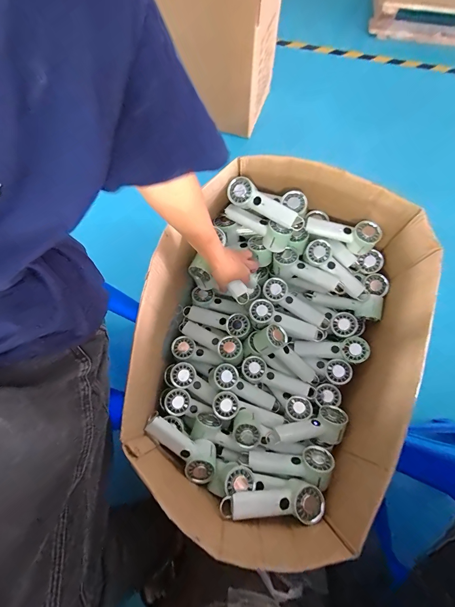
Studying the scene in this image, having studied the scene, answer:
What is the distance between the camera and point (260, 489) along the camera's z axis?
1.864ft

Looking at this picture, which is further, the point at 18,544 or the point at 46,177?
the point at 18,544

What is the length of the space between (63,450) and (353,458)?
0.54 metres

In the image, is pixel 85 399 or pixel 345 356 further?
pixel 345 356

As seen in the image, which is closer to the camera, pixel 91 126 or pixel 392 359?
pixel 91 126

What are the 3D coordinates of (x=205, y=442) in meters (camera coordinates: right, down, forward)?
(-0.049, 0.310, 0.639)

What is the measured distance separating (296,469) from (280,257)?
19.13 inches

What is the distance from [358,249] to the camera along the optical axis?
72.2 cm

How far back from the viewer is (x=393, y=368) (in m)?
0.61

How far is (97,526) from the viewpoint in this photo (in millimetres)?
396

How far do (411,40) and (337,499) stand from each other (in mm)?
1883

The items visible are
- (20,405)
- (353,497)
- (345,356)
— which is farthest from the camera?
(345,356)

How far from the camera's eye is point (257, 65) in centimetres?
100.6

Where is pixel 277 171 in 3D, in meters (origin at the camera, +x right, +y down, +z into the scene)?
(0.120, -0.317, 0.693)

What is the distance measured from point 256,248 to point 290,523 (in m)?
0.60

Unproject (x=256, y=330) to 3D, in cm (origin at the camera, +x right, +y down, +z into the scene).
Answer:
(7.7, 7.3, 77.6)

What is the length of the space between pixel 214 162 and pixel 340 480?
627mm

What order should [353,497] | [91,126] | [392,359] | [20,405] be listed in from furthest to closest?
[392,359] → [353,497] → [20,405] → [91,126]

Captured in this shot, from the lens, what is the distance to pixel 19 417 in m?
0.30

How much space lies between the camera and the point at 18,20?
0.16 metres

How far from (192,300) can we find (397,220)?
53.1 centimetres

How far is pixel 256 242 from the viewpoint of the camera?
2.464 ft

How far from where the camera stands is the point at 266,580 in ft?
1.85
